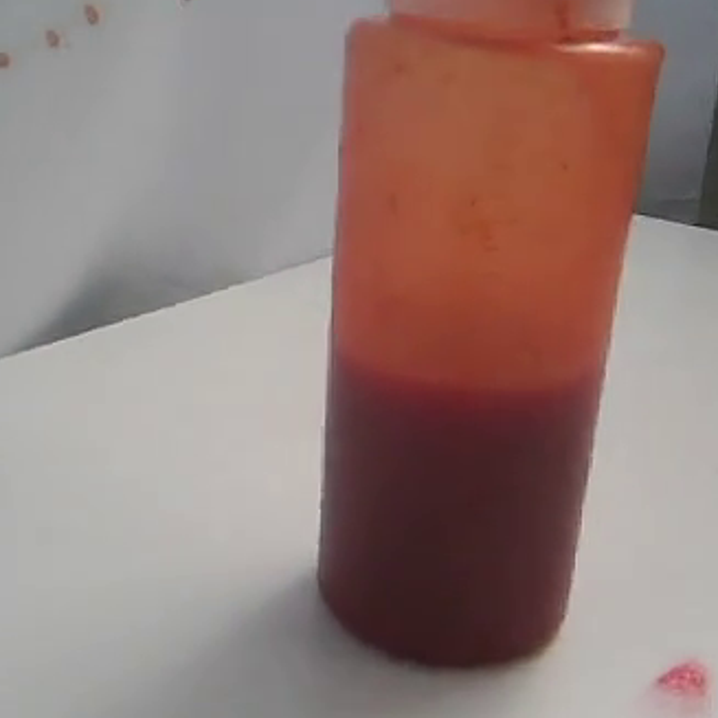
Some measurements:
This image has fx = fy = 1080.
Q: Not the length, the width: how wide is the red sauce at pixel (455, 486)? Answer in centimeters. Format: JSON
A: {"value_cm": 6.4}
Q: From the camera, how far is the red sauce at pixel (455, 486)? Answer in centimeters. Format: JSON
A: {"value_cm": 24.6}
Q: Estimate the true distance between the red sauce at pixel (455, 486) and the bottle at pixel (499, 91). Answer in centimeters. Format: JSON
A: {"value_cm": 8.6}
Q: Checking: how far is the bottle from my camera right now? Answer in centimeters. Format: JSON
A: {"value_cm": 21.3}
